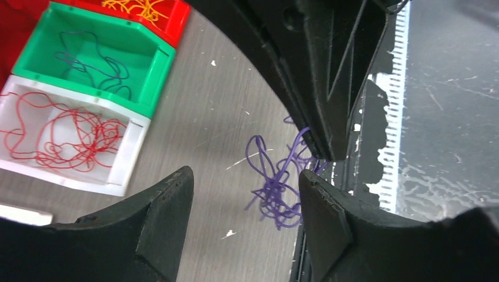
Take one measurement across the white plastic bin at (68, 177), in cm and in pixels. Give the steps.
Real size ≈ 12.0 cm
Edge pixels: (54, 183), (79, 93)
Size in pixels = √((79 - 54)² + (183 - 93)²) = 93 px
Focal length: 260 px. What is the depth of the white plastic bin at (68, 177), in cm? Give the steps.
Distance = focal length × real size / size in pixels = 260 × 12.0 / 93 = 33.5 cm
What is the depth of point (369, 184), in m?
0.40
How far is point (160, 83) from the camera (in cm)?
39.3
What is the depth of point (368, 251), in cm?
6.3
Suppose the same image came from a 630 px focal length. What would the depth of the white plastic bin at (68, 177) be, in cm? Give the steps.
Distance = focal length × real size / size in pixels = 630 × 12.0 / 93 = 81.3 cm
